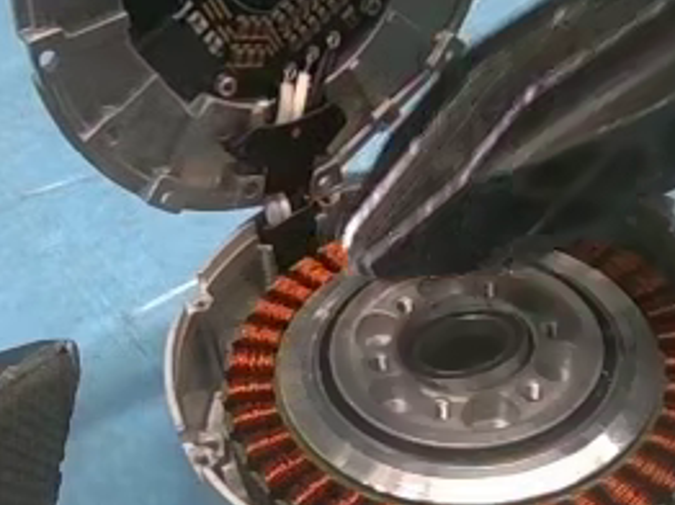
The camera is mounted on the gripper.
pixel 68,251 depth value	0.243 m.
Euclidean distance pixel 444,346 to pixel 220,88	0.056 m.
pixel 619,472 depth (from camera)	0.145 m.
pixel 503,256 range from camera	0.139 m.
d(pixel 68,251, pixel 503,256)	0.135 m.
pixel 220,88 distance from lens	0.168 m.
